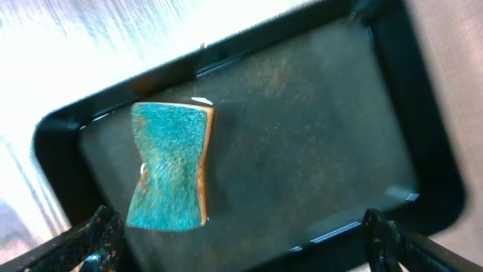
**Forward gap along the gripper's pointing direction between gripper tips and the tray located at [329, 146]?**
11.7 cm

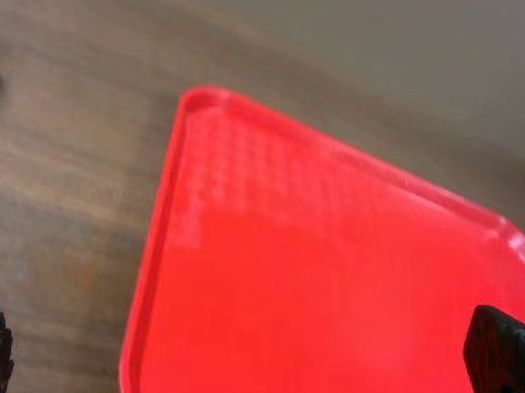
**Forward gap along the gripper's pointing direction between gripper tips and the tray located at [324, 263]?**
19.6 cm

